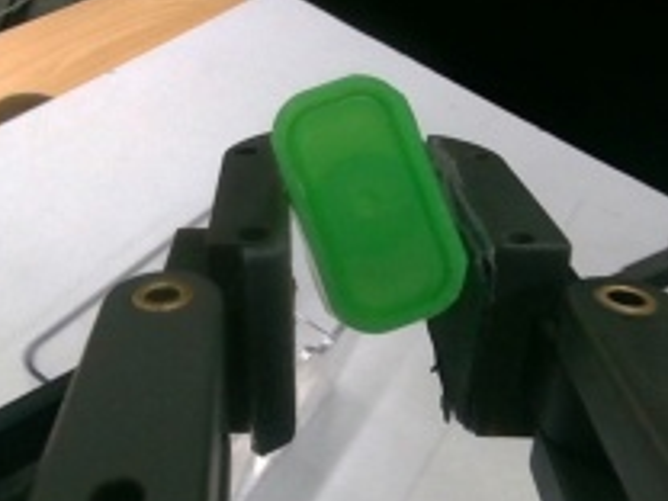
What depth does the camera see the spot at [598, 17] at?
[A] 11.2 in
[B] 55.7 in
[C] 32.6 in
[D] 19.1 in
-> C
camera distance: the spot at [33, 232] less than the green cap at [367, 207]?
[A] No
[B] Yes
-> A
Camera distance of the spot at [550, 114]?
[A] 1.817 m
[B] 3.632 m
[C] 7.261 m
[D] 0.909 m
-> D
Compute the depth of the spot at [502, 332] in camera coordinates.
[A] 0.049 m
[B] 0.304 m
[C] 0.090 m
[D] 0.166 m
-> C
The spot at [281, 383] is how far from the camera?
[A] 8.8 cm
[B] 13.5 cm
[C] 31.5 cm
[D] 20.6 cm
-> A
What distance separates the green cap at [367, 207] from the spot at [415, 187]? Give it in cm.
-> 0.7 cm
